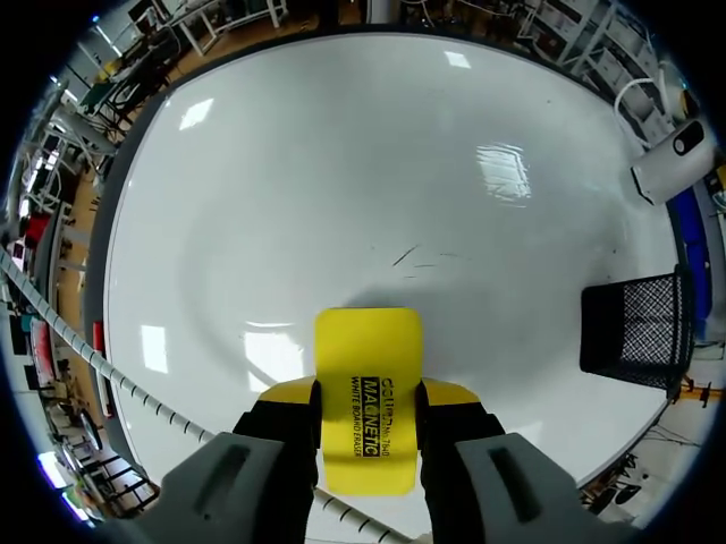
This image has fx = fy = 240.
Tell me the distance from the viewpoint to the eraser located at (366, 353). That's 10 centimetres.
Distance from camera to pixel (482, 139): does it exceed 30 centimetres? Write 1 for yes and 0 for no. 0
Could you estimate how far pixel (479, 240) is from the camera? About 15 centimetres from the camera.
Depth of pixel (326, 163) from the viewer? That's 16 centimetres.
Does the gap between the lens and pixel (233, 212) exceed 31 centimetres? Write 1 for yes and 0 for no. 0
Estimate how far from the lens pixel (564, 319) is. 14 centimetres, roughly.
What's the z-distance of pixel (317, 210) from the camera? That's 15 centimetres.
